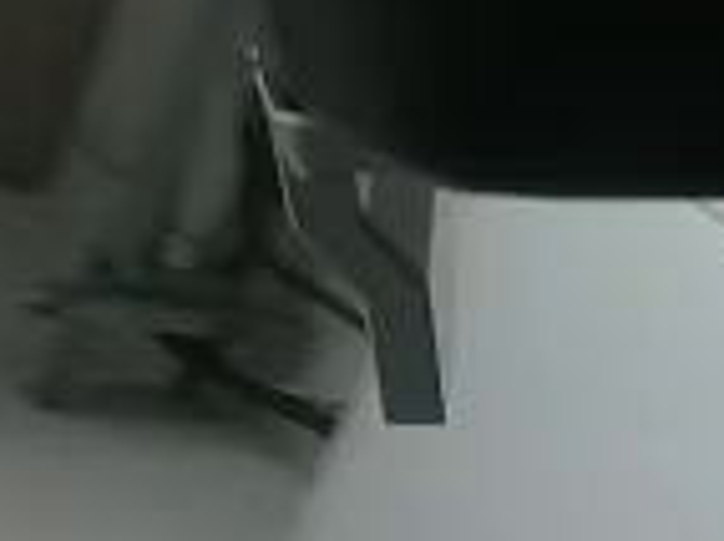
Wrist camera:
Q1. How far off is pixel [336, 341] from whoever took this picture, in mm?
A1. It's about 2081 mm away.

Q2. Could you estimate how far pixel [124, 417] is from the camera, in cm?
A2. Its depth is about 208.0 cm.

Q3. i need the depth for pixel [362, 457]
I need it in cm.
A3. It's roughly 175.4 cm from the lens.

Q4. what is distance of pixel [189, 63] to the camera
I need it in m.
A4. Pixel [189, 63] sits about 1.922 m away.

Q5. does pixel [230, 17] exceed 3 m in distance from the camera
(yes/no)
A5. No.

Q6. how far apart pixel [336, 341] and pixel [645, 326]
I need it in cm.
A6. About 69.1 cm.

